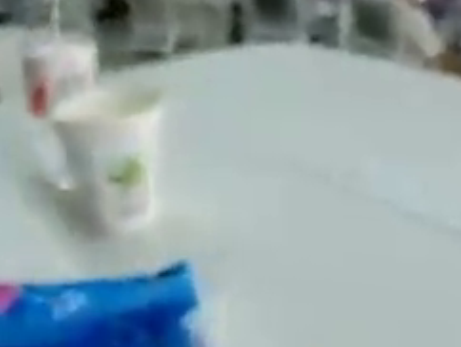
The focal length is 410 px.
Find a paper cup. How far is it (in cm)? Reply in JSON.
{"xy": [105, 126], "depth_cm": 21.6}
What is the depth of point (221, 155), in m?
0.36
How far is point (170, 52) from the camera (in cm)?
284.2
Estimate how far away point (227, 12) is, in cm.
312.9
